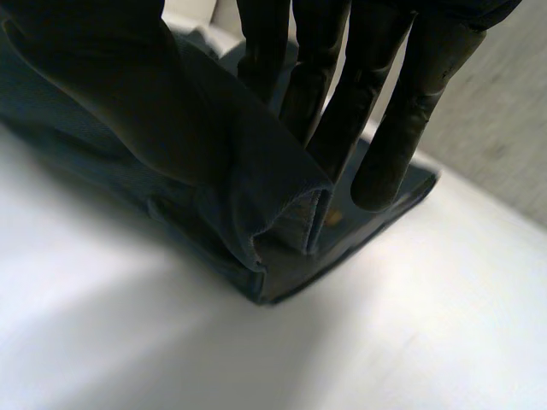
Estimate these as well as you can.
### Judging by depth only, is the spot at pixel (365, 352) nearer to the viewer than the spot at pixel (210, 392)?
No.

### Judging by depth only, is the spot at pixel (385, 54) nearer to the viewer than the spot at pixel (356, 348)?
Yes.

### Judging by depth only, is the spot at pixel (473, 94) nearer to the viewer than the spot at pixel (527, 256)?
No.

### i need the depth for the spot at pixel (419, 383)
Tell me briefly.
Around 165 mm.

